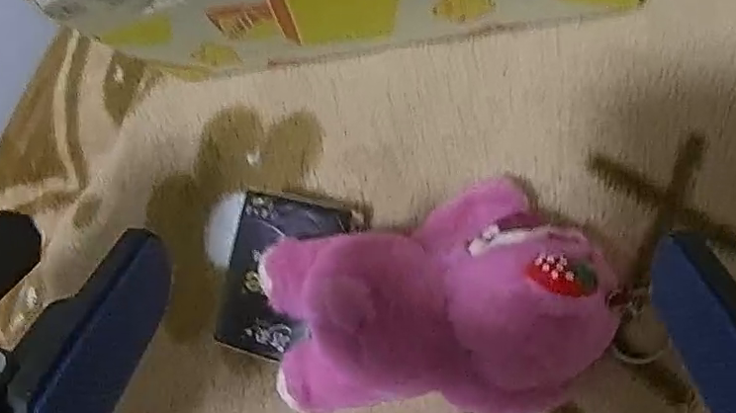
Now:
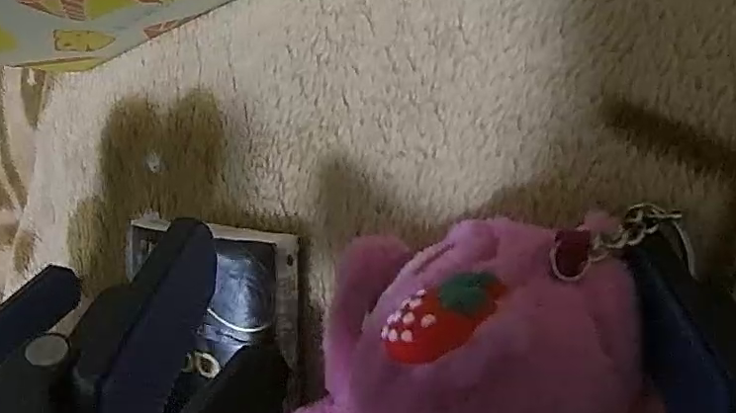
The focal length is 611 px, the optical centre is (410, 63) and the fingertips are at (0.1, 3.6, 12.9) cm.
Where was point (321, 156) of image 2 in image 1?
[398, 167]
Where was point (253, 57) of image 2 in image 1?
[357, 96]
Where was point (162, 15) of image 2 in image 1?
[290, 53]
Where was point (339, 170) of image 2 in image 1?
[410, 178]
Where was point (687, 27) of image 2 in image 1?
[643, 119]
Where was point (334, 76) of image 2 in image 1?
[418, 118]
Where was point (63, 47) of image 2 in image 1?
[197, 57]
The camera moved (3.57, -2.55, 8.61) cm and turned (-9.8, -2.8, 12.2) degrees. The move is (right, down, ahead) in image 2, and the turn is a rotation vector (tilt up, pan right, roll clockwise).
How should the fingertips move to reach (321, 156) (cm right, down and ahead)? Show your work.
Match in image 1: (398, 167)
Lens distortion: small
With the camera's turn undone = (398, 167) rotated by (9.8, 2.8, -12.2) degrees = (439, 59)
Shift in x = 439 − 321 = 118 px
Pixels from centre = 439 − 410 = 29 px
Depth = (focal length × move right − pixels from centre × move ahead) ÷ shift = (611 × 3.57 − 29 × 8.61) ÷ 118 = (2181.27 − 249.69) ÷ 118 = 1931.58 ÷ 118 = 16.4 cm
Right of the camera = (x − centre x) × depth ÷ focal length = (321 − 410) × 16.4 ÷ 611 = -2.4 cm
Down from the camera = (y − centre y) × depth ÷ focal length = (156 − 63) × 16.4 ÷ 611 = 2.5 cm
From the fingertips = (right, down, depth) − fingertips = (-2.4, 2.5, 16.4) − (0.1, 3.6, 12.9) = (-2.5, -1.1, 3.5) cm
Between the fingers? no
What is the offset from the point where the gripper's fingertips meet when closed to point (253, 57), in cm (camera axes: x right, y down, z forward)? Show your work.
Match in image 1: (357, 96)
Lens distortion: small
With the camera's turn undone = (357, 96) rotated by (9.8, 2.8, -12.2) degrees = (384, -1)
Shift in x = 384 − 253 = 131 px
Pixels from centre = 384 − 410 = -26 px
Depth = (focal length × move right − pixels from centre × move ahead) ÷ shift = (611 × 3.57 − (-26) × 8.61) ÷ 131 = (2181.27 − (-223.86)) ÷ 131 = 2405.13 ÷ 131 = 18.4 cm
Right of the camera = (x − centre x) × depth ÷ focal length = (253 − 410) × 18.4 ÷ 611 = -4.7 cm
Down from the camera = (y − centre y) × depth ÷ focal length = (57 − 63) × 18.4 ÷ 611 = -0.2 cm
From the fingertips = (right, down, depth) − fingertips = (-4.7, -0.2, 18.4) − (0.1, 3.6, 12.9) = (-4.8, -3.8, 5.5) cm
Between the fingers? no
